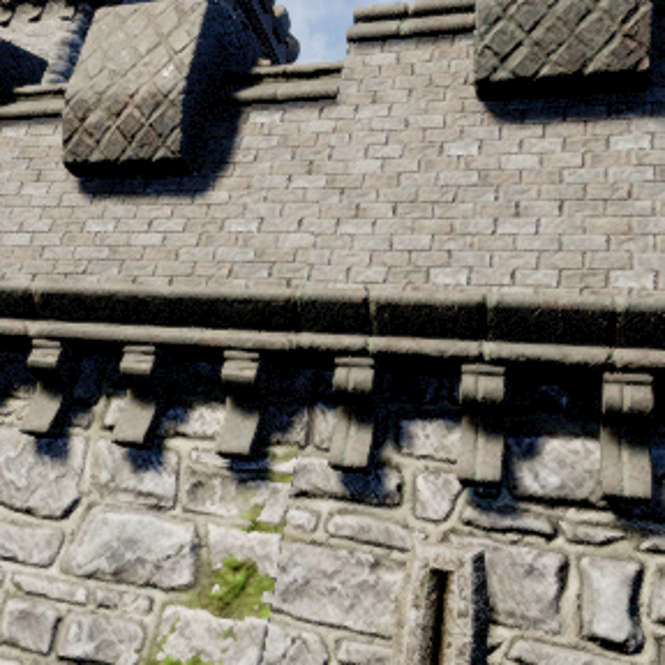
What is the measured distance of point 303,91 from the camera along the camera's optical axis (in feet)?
22.6

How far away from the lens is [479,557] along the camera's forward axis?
5448 mm

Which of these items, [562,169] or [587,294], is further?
[562,169]

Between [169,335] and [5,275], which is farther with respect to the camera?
[5,275]

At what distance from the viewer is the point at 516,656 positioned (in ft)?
17.1

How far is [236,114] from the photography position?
7.13 meters

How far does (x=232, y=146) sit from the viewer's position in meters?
6.99

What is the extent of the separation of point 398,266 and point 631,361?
73.5 inches

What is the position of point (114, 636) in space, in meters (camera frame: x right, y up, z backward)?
(-1.76, -2.42, -6.04)

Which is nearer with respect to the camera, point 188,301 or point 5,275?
point 188,301

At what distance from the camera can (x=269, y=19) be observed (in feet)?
141

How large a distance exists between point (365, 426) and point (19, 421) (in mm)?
3458

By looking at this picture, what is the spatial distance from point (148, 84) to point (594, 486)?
5.22 meters

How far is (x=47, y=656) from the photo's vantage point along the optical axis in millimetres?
6127

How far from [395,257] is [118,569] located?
3.47 m

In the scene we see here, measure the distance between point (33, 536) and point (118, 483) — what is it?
899mm

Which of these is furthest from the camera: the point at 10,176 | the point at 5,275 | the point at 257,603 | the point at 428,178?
the point at 10,176

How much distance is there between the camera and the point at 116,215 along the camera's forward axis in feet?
23.1

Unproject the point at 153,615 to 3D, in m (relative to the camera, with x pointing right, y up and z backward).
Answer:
(-1.44, -2.24, -6.02)

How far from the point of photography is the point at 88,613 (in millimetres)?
6168

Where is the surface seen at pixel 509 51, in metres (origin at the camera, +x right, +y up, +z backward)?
(1.46, 2.34, -6.05)

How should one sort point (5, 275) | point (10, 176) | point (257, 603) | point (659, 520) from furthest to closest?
point (10, 176), point (5, 275), point (257, 603), point (659, 520)

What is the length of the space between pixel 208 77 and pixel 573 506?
511 centimetres
